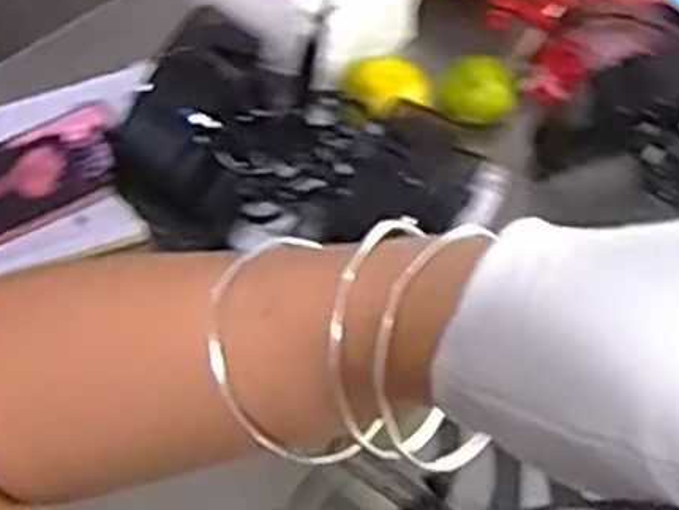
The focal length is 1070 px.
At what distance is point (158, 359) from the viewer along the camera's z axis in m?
0.34

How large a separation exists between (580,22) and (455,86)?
11.4 cm

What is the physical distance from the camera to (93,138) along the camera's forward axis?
79.2cm

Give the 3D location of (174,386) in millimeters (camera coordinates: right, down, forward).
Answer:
(-51, 41, 332)

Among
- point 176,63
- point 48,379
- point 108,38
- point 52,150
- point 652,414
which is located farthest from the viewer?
point 108,38

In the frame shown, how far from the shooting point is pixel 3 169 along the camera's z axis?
2.577 feet

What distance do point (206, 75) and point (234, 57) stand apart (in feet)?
0.06

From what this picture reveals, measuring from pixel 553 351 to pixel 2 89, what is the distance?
0.72m

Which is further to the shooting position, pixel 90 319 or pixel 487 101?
pixel 487 101

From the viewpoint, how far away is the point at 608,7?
0.81 meters

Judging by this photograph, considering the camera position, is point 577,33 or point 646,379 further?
point 577,33

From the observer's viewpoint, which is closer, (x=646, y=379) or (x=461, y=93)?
(x=646, y=379)

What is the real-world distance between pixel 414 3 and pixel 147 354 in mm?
554

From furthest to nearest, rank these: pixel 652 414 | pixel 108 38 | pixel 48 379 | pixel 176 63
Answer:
pixel 108 38, pixel 176 63, pixel 48 379, pixel 652 414

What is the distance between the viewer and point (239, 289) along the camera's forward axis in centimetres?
31.4

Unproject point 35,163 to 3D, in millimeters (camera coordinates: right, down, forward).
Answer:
(-229, -69, 789)

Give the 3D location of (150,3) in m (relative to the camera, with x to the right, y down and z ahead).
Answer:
(-0.156, -0.208, 0.868)

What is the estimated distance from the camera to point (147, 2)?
0.87 m

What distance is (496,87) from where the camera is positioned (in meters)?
0.80

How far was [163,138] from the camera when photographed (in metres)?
0.63

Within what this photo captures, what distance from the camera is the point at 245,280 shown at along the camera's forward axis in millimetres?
317

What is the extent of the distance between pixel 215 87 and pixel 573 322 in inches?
16.25

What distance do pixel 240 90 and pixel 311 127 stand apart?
0.05m
